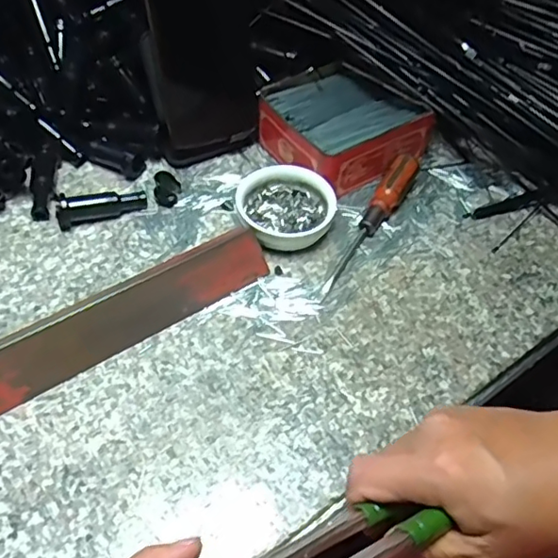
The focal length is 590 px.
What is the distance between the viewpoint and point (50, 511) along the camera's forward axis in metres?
0.314

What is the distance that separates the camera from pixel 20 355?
35.0 centimetres

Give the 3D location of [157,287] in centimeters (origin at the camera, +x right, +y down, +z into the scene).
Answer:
(-7.9, 0.6, 38.3)

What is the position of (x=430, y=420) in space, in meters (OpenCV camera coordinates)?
(0.072, 0.068, 0.281)

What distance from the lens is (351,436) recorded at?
35.0cm

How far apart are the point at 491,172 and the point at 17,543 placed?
43.8 centimetres

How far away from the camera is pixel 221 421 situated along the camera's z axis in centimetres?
35.2

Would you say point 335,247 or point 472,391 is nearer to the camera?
point 472,391

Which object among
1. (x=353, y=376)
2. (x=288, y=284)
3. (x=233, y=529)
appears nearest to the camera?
(x=233, y=529)

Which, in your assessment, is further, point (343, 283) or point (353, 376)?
point (343, 283)

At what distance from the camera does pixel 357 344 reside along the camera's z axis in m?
0.392

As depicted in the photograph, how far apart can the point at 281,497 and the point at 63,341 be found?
0.161m

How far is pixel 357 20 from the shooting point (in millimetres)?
510

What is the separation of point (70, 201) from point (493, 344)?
12.43 inches

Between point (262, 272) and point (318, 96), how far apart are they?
0.181m

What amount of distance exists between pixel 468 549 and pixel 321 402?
0.126 m

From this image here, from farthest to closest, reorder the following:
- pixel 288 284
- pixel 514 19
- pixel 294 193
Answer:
1. pixel 514 19
2. pixel 294 193
3. pixel 288 284

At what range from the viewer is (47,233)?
0.438m

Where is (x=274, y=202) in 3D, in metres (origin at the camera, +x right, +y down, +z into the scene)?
(-0.003, -0.060, 0.463)

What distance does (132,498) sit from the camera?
0.321 metres

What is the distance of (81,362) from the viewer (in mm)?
368

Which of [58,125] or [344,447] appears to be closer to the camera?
[344,447]

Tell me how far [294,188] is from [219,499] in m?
0.245
